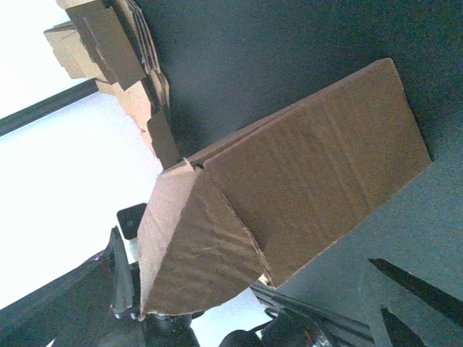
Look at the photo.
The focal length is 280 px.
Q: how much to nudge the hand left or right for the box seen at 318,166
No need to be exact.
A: Right by 1 inch
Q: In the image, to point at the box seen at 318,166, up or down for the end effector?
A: Up
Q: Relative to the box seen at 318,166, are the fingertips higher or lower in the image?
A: Lower
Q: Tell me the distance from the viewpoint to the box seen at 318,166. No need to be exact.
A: 4 inches
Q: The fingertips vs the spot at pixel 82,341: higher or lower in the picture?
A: Higher
